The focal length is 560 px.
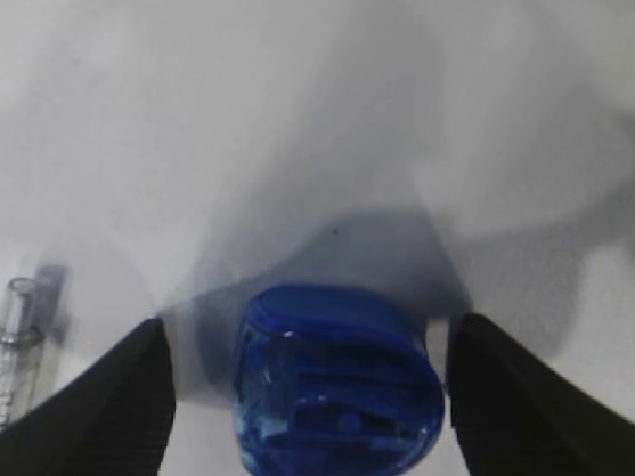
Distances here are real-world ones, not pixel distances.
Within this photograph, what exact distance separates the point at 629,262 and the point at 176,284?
9.3cm

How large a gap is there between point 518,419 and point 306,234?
0.168 ft

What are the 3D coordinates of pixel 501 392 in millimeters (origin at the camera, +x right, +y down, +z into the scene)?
(31, 26, 95)

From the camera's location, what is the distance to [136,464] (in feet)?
0.322

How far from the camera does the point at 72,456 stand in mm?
74

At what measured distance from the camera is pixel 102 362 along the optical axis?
0.097m

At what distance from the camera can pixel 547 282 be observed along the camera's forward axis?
0.382 ft

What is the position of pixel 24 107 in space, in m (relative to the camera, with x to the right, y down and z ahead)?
(-0.057, -0.025, 0.108)

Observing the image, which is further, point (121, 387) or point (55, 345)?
point (55, 345)

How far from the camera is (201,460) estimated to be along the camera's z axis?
0.429ft

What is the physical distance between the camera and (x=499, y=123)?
0.107m

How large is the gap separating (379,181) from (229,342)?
47mm

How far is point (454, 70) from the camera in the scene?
104 millimetres

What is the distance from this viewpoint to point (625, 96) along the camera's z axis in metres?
0.105

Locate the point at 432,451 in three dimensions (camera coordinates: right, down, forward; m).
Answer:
(0.026, 0.048, 0.129)

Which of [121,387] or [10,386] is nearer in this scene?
[121,387]

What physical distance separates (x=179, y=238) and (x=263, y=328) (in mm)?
27

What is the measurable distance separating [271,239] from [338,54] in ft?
0.128

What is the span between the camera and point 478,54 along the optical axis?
0.340ft

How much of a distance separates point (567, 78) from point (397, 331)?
57mm
